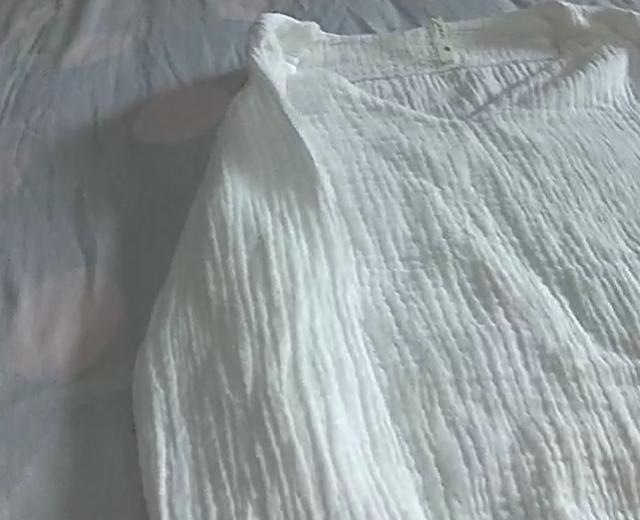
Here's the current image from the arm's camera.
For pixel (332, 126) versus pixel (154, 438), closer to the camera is pixel (154, 438).
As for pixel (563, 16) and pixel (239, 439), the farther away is pixel (563, 16).
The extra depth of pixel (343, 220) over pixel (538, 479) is 11.7cm.
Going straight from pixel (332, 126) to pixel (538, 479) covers 26.4cm.
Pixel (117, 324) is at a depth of 29.9cm.
